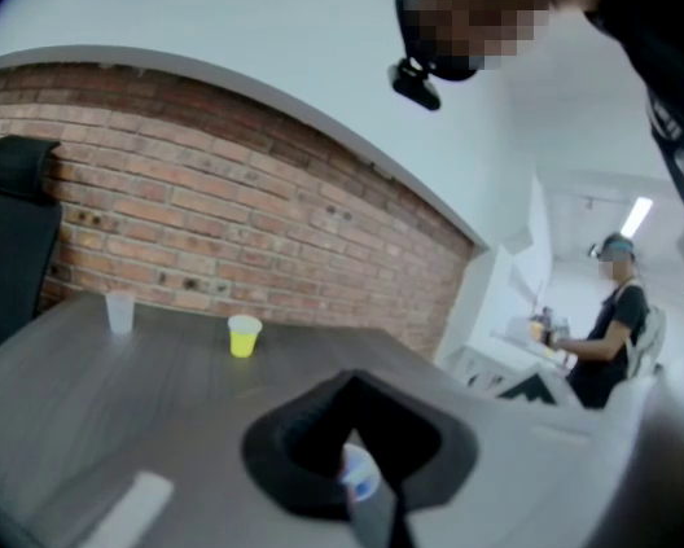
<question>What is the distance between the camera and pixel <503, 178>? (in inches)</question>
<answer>40</answer>
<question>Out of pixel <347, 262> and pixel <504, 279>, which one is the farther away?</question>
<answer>pixel <504, 279></answer>
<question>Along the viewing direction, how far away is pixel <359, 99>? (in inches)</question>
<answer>18</answer>
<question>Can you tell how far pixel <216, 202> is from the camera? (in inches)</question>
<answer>19</answer>
